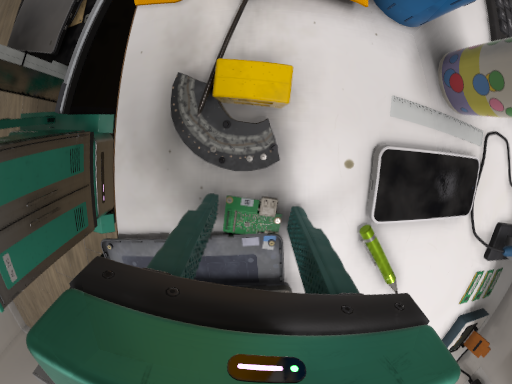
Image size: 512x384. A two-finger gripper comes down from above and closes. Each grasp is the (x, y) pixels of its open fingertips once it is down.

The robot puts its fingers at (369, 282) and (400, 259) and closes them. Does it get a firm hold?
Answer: Yes

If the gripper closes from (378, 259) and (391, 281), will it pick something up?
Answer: No

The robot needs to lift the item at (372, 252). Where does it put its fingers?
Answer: [[366, 273], [394, 253]]

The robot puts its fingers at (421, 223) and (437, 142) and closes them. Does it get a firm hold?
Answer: Yes

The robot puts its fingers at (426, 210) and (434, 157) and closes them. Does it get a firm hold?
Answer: No

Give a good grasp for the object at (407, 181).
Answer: [[422, 223], [436, 142]]

